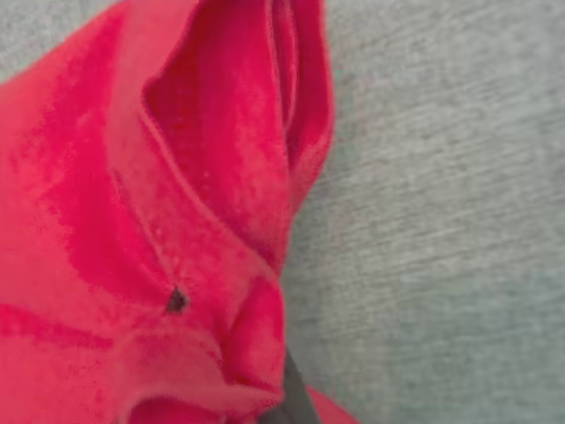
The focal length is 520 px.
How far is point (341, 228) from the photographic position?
105 mm

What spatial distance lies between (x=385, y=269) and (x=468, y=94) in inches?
1.38

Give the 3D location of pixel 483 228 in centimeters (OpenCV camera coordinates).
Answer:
(3.6, 0.3, 9.9)

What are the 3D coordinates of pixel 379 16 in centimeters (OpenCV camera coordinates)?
(1.8, -3.8, 10.5)

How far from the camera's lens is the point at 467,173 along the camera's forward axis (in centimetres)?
10.0

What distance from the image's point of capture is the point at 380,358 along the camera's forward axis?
103 millimetres

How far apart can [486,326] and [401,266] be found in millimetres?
18

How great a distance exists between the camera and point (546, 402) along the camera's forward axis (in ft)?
0.316

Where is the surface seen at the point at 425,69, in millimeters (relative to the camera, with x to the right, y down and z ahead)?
(26, -26, 103)

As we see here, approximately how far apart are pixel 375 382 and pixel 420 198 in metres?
0.037

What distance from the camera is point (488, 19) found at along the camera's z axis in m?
0.101

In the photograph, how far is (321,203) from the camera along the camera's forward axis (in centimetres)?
10.6

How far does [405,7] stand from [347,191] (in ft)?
0.118

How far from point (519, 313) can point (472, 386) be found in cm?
1.6

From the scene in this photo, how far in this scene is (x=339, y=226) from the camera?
0.105 metres

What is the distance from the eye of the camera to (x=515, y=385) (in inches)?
3.83

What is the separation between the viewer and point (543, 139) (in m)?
0.098
